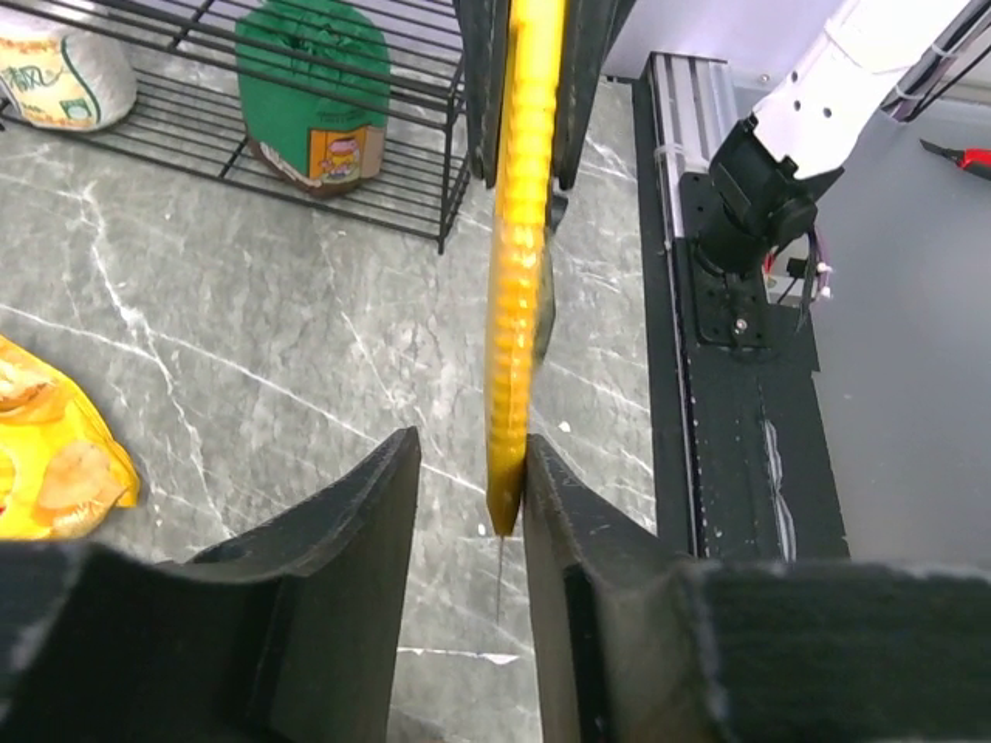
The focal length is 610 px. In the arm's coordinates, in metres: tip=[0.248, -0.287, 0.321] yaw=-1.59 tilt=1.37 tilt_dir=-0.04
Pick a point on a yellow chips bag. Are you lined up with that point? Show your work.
Yellow chips bag: at (67, 472)
Spot straight below the gripper: (469, 447)
Offset right in the picture ≈ -0.256 m
Offset up in the picture ≈ 0.072 m (as if seen from straight overhead; perspective puts the point's pixel below the landing spot)
Picture right, in the arm's axes = (cos(yaw), sin(yaw)) = (cos(-1.59), sin(-1.59)) = (-0.019, -1.000)
Picture up, in the arm's axes = (-sin(yaw), cos(yaw)) = (1.000, -0.019)
Move = offset right · picture right + offset up · picture up = -0.256 · (-0.019, -1.000) + 0.072 · (1.000, -0.019) = (0.077, 0.255) m
Target = tip + move = (0.248, -0.287) + (0.077, 0.255) = (0.325, -0.032) m
Distance to move = √(0.077² + 0.255²) = 0.266 m
Lined up (within 0.02 m)? 0.266 ≥ 0.02, so no
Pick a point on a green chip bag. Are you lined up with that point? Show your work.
Green chip bag: at (321, 143)
Spot straight below the gripper: (469, 447)
Offset right in the picture ≈ -0.118 m
Offset up in the picture ≈ 0.337 m
Picture right, in the arm's axes = (cos(yaw), sin(yaw)) = (cos(-1.59), sin(-1.59)) = (-0.019, -1.000)
Picture up, in the arm's axes = (-sin(yaw), cos(yaw)) = (1.000, -0.019)
Move = offset right · picture right + offset up · picture up = -0.118 · (-0.019, -1.000) + 0.337 · (1.000, -0.019) = (0.339, 0.112) m
Target = tip + move = (0.248, -0.287) + (0.339, 0.112) = (0.587, -0.175) m
Distance to move = √(0.339² + 0.112²) = 0.357 m
Lined up (within 0.02 m)? 0.357 ≥ 0.02, so no
